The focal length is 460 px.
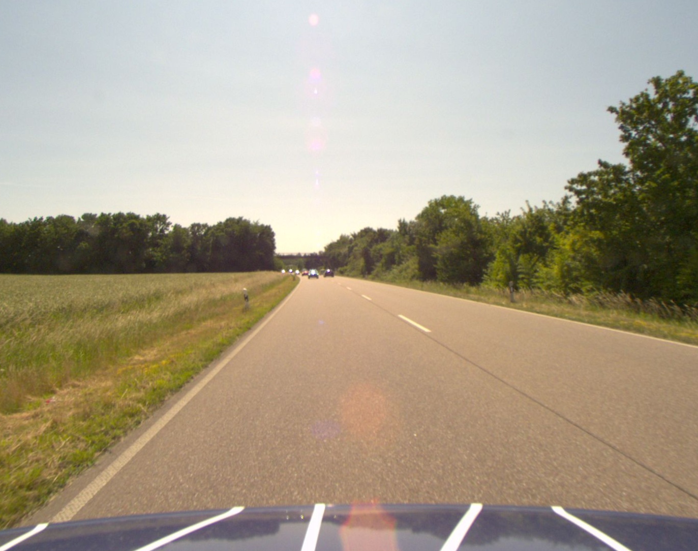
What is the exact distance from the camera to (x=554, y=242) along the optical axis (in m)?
26.2

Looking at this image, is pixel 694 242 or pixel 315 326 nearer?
pixel 315 326

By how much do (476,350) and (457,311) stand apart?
24.7 feet

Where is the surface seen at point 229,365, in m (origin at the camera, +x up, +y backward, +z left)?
(-1.62, -8.21, 2.20)

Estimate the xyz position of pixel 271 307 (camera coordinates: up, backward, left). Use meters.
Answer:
(-1.34, -18.85, 3.30)

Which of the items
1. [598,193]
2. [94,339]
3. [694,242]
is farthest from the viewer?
[598,193]

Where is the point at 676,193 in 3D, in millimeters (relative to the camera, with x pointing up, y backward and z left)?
(2522, -15037, -10057)

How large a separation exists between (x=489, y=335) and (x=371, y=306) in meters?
8.59

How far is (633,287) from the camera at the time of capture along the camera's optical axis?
56.4 feet

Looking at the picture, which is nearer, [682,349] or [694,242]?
[682,349]

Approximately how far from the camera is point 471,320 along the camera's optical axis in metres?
13.7

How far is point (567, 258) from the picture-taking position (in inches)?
823

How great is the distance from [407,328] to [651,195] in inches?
382

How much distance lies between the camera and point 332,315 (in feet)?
52.4

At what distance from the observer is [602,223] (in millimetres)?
17587

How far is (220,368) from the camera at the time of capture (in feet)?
25.5

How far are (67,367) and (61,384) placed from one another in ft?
5.64

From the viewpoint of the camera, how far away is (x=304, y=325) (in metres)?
13.7

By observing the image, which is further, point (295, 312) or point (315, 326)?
point (295, 312)

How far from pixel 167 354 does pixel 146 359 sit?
417mm

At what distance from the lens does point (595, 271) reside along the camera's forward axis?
1848cm

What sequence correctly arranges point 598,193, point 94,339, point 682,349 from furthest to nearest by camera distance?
point 598,193 > point 94,339 > point 682,349

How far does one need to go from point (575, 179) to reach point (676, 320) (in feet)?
21.1
